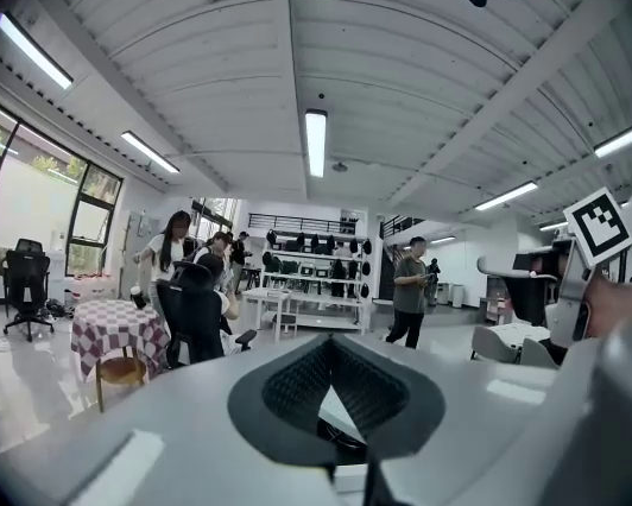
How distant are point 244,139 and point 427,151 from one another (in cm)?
273.6

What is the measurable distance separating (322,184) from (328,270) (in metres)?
1.846

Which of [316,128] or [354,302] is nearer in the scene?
[316,128]

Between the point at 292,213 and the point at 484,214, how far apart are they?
5572mm

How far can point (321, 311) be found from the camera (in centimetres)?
447.1

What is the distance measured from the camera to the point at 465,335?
321.7 centimetres

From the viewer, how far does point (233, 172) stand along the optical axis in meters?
3.472

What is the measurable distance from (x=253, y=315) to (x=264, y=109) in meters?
3.234

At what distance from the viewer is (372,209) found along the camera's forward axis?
406.9 cm

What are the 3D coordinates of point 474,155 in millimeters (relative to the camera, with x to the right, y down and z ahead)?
(2312, -1456, 1851)

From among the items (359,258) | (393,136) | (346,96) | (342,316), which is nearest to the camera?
(346,96)

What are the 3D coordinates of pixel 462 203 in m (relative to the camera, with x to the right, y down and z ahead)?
(3.534, -1.195, 3.440)

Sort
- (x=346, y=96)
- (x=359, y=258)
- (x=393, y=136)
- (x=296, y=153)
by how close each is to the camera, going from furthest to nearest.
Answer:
(x=359, y=258), (x=296, y=153), (x=393, y=136), (x=346, y=96)

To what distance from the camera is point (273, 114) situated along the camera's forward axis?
1.852m

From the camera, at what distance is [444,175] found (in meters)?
2.566

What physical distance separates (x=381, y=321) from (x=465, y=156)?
12.478 feet

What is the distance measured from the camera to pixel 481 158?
72.94 inches

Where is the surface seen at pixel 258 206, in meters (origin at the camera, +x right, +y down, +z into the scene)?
(-1.825, -1.467, 5.459)

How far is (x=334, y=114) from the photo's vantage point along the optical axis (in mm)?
1801

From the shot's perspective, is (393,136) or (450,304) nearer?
(393,136)

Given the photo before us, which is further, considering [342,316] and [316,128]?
[342,316]

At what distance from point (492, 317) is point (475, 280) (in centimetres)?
126.7

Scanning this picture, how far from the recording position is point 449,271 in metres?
5.419
